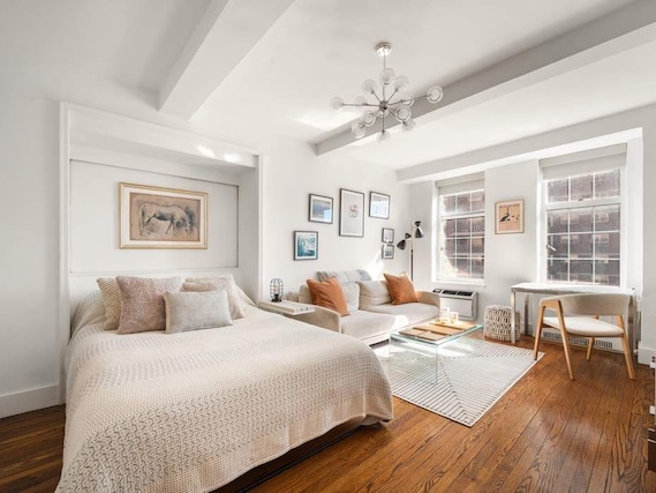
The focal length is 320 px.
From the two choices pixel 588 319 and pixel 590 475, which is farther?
pixel 588 319

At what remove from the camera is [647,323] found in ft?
10.4

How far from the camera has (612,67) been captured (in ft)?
8.22

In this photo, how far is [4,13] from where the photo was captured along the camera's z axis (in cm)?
194

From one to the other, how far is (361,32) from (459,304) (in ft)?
13.3

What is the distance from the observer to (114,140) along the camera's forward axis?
2726 mm

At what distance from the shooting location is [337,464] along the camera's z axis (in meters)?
1.77

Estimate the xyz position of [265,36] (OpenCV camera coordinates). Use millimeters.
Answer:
(-416, -1400, 2127)

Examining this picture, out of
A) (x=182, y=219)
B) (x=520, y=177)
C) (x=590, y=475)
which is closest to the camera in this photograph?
(x=590, y=475)

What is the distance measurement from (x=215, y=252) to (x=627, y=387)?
408 centimetres

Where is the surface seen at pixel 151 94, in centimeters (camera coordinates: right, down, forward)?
(-158, -136, 284)

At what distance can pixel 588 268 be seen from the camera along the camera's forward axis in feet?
13.4

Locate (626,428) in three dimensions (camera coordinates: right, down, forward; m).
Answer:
(1.93, 1.18, 2.08)

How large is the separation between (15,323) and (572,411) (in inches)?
161

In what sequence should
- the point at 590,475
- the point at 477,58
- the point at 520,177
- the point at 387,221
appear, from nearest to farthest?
the point at 590,475
the point at 477,58
the point at 520,177
the point at 387,221

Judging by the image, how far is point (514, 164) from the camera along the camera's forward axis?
178 inches

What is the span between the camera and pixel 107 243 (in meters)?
2.97

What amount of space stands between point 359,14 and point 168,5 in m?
1.12

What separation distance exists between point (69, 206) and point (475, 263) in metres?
5.17

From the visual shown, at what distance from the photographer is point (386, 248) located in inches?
209

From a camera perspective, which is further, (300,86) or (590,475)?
(300,86)

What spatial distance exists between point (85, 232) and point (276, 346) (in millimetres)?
2161

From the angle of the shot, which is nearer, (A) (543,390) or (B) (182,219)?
(A) (543,390)
